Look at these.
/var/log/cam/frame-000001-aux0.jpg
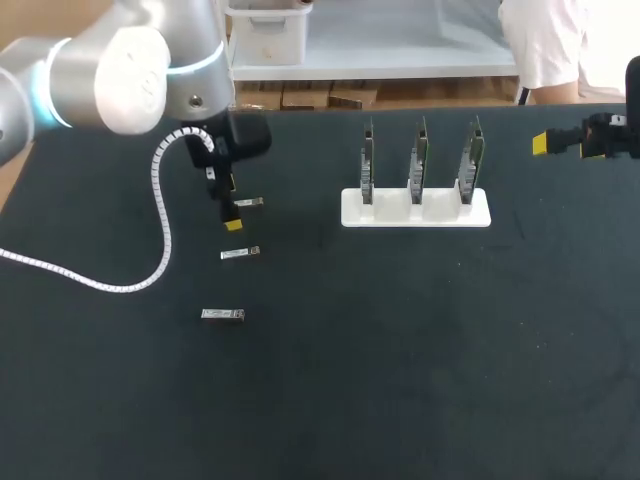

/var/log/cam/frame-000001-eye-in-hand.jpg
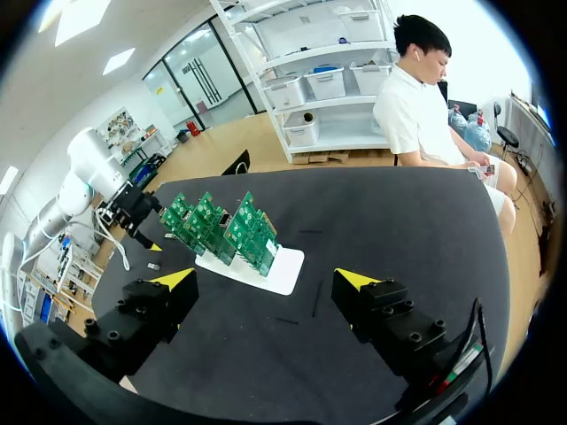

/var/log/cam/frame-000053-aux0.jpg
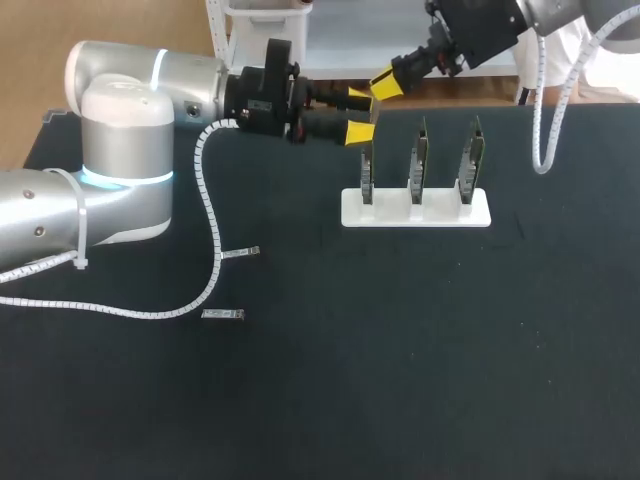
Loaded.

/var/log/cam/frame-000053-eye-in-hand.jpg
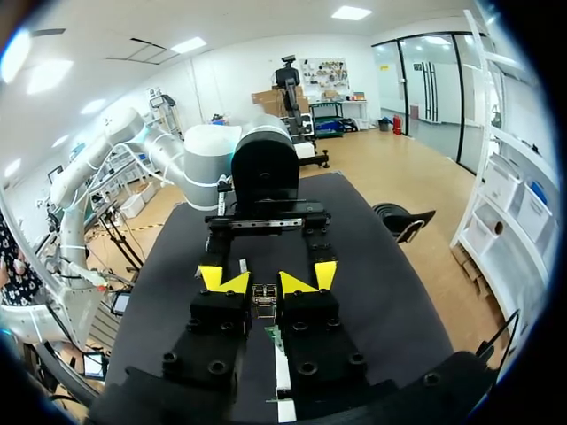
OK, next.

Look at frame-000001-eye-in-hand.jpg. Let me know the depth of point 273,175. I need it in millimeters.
484

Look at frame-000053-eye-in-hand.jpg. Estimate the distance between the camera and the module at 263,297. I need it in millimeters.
102

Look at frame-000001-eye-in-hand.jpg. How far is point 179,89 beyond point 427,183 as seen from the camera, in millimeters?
2995

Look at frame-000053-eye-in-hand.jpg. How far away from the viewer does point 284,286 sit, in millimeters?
93

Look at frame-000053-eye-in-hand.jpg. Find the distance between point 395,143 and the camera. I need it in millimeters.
2807

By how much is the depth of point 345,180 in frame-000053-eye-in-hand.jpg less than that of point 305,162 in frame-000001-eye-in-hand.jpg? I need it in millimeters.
1079

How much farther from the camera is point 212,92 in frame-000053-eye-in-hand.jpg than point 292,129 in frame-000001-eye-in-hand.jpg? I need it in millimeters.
1644

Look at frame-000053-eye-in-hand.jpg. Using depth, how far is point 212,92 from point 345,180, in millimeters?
3677

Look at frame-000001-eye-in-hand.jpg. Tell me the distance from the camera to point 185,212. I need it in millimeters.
307

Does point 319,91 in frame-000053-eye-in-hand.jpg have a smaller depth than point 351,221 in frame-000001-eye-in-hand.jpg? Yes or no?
no

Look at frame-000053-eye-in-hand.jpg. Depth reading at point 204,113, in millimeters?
3378

